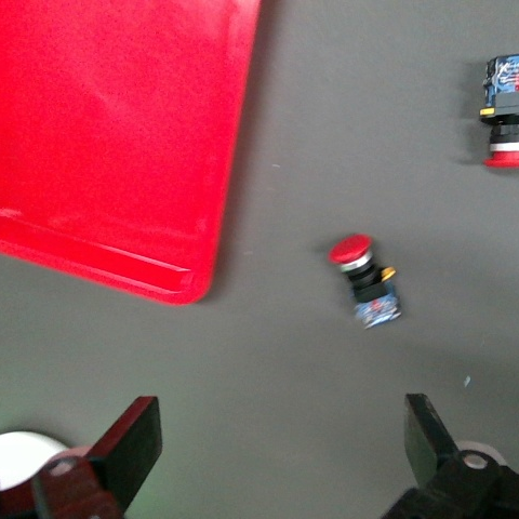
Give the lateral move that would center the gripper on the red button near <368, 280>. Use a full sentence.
The lateral offset of the red button near <368, 280> from the gripper fingertips is 0.059 meters to the right.
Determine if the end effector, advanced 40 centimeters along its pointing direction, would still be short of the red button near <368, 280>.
No
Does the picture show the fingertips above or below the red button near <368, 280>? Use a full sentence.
The fingertips appear below the red button near <368, 280> in the picture.
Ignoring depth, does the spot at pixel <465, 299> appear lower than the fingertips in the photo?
No.
